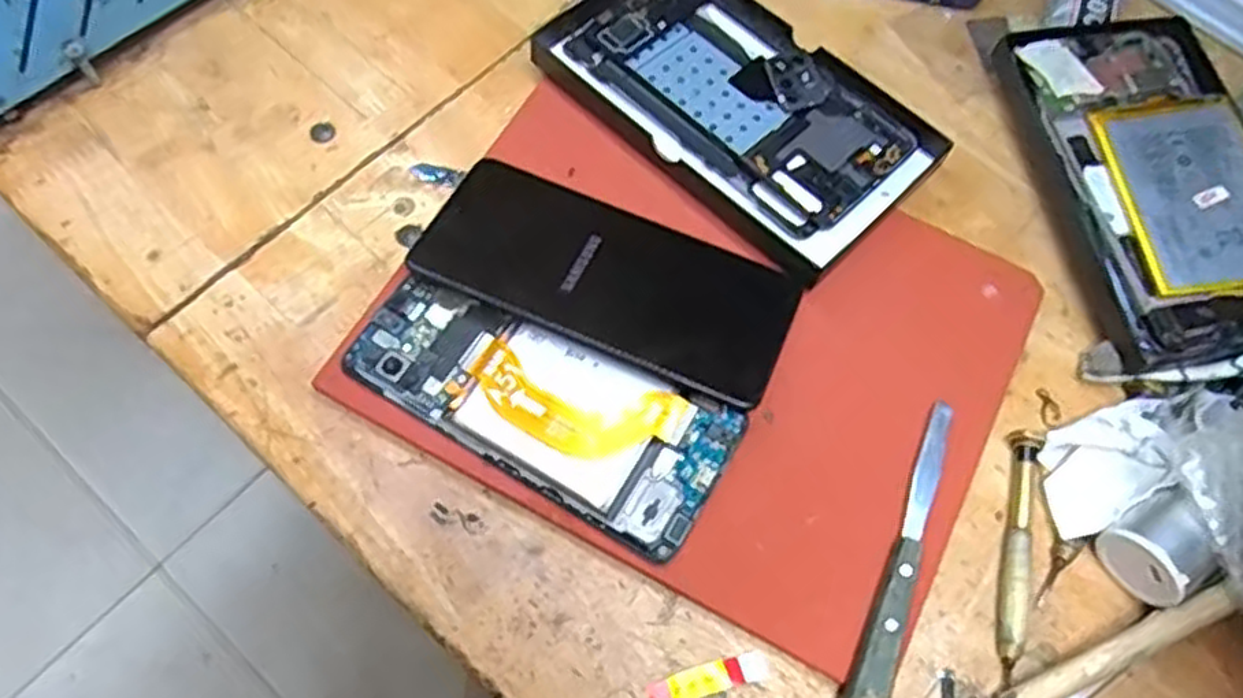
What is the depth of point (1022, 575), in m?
0.336
